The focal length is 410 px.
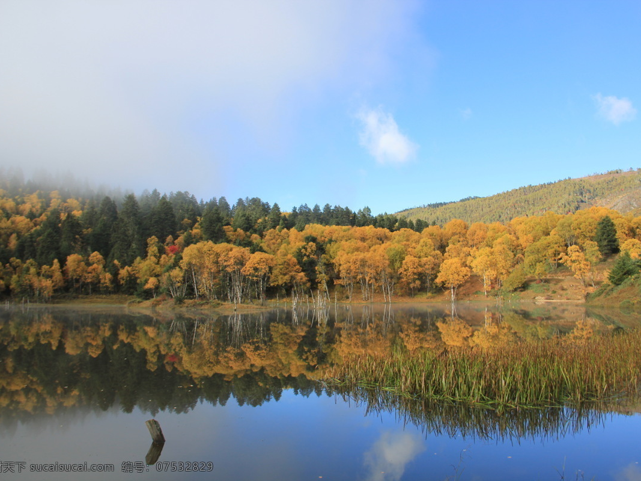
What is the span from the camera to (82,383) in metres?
18.1

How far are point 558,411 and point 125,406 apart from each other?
13970 mm

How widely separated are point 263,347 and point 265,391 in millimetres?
11445

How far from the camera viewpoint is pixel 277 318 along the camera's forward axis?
5194 cm

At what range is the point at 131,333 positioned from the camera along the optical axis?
3716 cm

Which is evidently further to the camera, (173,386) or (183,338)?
(183,338)

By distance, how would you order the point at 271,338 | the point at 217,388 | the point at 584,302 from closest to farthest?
the point at 217,388 < the point at 271,338 < the point at 584,302

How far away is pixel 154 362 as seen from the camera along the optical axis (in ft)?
74.7

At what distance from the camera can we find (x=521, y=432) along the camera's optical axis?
1035 centimetres

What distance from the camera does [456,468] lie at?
879 cm

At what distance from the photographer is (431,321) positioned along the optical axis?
136 ft

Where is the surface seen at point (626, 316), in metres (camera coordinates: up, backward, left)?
(-7.16, -37.57, -28.67)

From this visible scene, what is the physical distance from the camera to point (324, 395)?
1502 cm

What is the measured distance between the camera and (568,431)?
33.9 feet

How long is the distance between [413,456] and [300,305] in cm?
6897

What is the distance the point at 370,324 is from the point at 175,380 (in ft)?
84.2

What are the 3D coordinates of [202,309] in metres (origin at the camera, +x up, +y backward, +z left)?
(-11.84, -71.20, 20.09)

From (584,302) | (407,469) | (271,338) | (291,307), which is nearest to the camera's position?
(407,469)

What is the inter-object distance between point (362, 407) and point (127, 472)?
273 inches

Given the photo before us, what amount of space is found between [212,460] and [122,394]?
824 cm

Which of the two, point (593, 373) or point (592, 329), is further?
point (592, 329)

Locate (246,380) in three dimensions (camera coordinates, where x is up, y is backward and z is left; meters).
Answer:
(-6.06, -17.86, 3.17)

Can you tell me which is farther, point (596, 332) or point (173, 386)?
point (596, 332)
